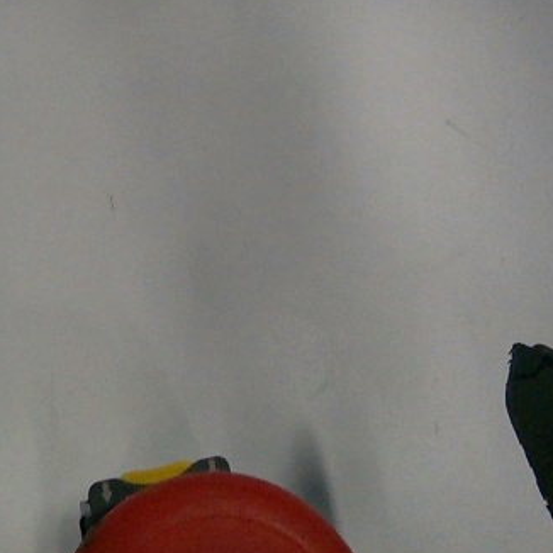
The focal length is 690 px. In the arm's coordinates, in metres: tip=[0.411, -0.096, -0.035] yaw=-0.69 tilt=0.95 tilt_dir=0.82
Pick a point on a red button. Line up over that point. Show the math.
Red button: pixel (202, 541)
Going straight down, the gripper lands at: (205, 419)
Offset right in the picture ≈ -0.007 m
Offset up in the picture ≈ -0.021 m
Picture right, in the arm's axes = (cos(yaw), sin(yaw)) = (cos(-0.69), sin(-0.69)) = (0.771, -0.637)
Picture up, in the arm's axes = (-sin(yaw), cos(yaw)) = (0.637, 0.771)
Move = offset right * picture right + offset up * picture up = -0.007 * (0.771, -0.637) + (-0.021) * (0.637, 0.771) = (-0.019, -0.012) m
Target = tip + move = (0.411, -0.096) + (-0.019, -0.012) = (0.392, -0.108) m
Distance to move = sqrt((-0.019)^2 + (-0.012)^2) = 0.022 m
Already lined up (within 0.02 m)? 0.022 >= 0.02, so no
